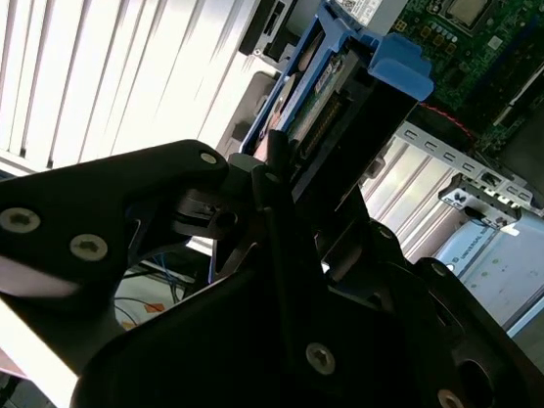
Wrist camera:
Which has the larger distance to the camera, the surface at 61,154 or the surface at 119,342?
It would be the surface at 61,154.
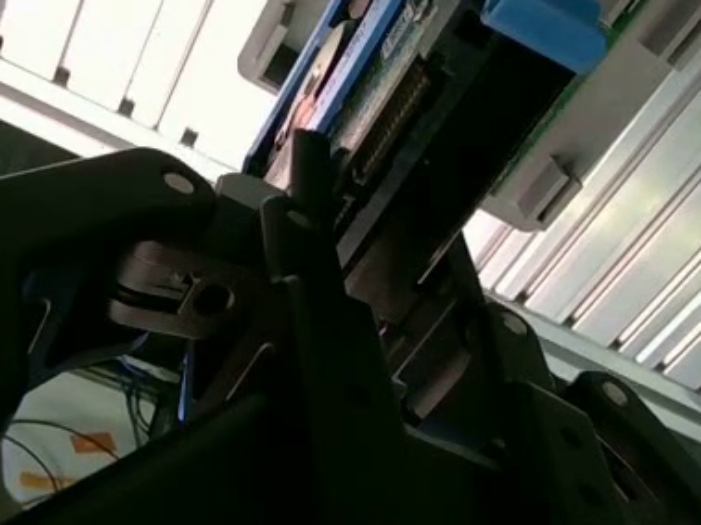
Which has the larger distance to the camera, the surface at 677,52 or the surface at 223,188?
It would be the surface at 677,52.
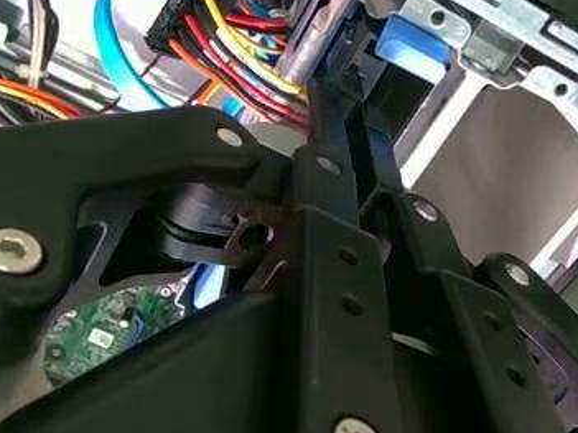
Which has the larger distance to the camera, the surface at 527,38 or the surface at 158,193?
It would be the surface at 527,38.
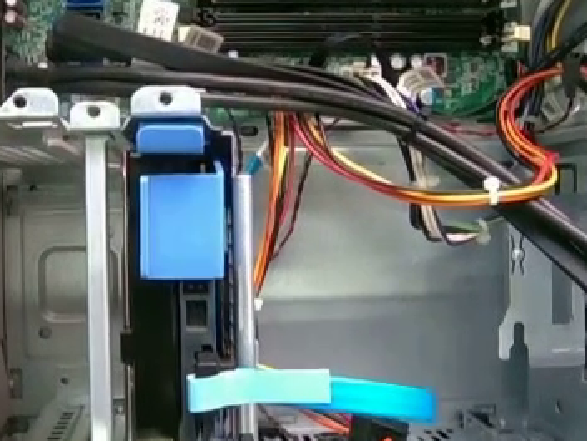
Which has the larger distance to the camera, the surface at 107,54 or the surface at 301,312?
It would be the surface at 301,312.
